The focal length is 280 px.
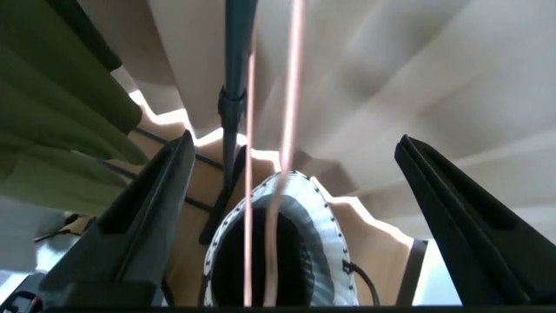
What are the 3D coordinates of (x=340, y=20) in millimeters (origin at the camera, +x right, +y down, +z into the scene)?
(97, -209, 429)

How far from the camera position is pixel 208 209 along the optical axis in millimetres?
1036

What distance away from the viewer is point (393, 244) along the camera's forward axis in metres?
1.21

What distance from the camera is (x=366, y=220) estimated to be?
120.6 cm

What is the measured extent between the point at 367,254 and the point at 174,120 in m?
0.96

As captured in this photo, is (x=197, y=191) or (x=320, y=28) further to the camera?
(x=197, y=191)

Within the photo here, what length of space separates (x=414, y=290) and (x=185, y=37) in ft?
4.00

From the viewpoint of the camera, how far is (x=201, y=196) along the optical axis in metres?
1.04

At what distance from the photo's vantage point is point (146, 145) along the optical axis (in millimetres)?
1050

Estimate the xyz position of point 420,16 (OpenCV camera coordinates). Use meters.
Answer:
(0.192, -0.189, 0.374)

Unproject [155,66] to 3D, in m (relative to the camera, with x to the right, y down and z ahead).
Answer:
(-0.360, -0.270, 0.832)

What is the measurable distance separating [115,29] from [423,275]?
1.34m

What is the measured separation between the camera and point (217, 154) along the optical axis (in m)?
1.08

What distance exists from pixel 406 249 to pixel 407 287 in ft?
0.49

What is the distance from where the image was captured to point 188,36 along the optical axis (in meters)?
0.55

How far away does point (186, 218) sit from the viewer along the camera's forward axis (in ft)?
3.35

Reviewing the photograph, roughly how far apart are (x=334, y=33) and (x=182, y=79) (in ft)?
1.34

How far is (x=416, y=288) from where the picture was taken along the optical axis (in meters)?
1.14

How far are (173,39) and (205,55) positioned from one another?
0.293 ft
